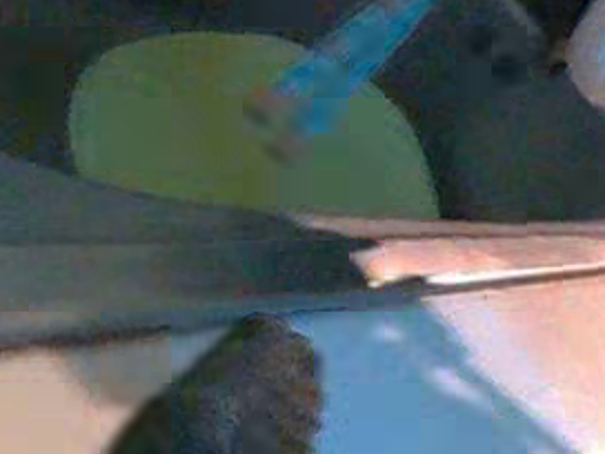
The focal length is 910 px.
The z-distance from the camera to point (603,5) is 194mm.
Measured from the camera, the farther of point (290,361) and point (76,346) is point (76,346).
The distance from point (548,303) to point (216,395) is 201mm.
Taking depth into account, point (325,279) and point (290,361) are 118mm apart.
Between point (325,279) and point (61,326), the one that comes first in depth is point (61,326).
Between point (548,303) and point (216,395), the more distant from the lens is point (548,303).
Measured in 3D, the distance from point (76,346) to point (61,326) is 4mm.
